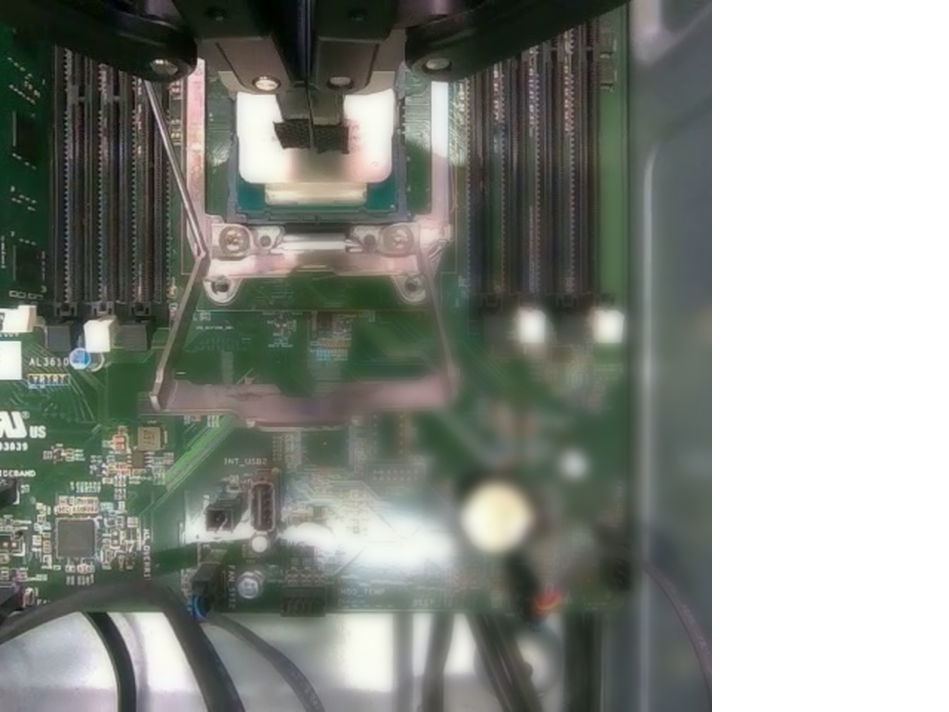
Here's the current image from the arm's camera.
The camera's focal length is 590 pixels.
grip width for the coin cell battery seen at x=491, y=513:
0.9 inches
